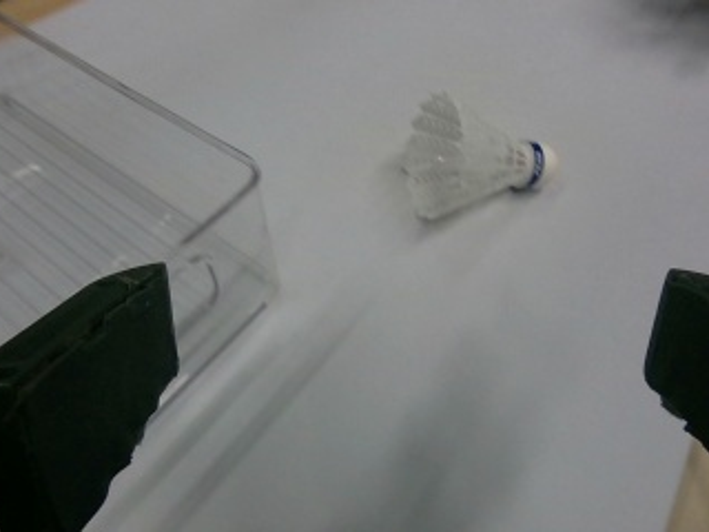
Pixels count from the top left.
[request] What's the distance from my viewpoint to the shuttlecock at x=466, y=167 (centimetres)? Don't use digits.
[reply] twenty-four centimetres
[request] Please report the distance between the lens and point x=561, y=413. Use centimetres. Don't use digits.
[reply] twenty centimetres
[request] Which is at a greater distance from the camera, point x=521, y=63 or point x=74, y=504?
[reply] point x=521, y=63
[request] How far are the shuttlecock at x=466, y=167 and point x=643, y=486 from each other (centimetres)? Don't use digits.
[reply] sixteen centimetres
[request] Which one's further back, point x=643, y=486 or point x=490, y=96?
[reply] point x=490, y=96
[request] does point x=605, y=218 exceed 20 centimetres in distance from the camera
Return a boolean.
[reply] true
[request] Need depth of point x=625, y=440 from the camera. Use centimetres. Don't use digits.
[reply] twenty centimetres
